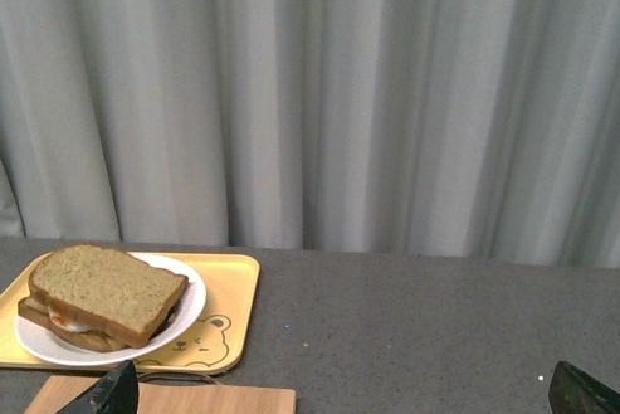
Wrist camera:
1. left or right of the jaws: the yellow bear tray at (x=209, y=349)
left
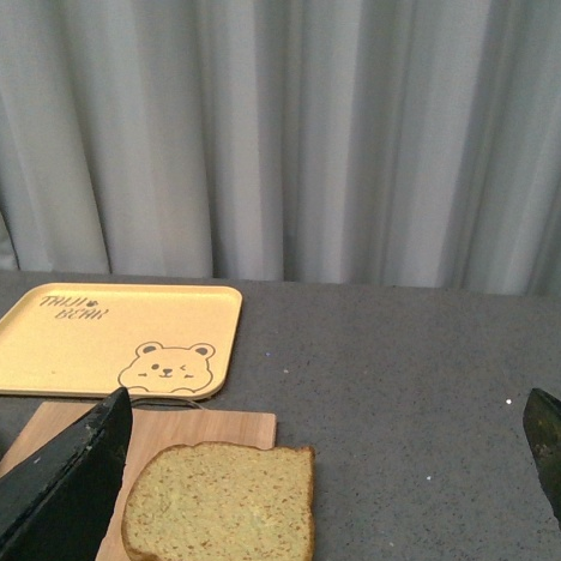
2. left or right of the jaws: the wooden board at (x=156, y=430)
left
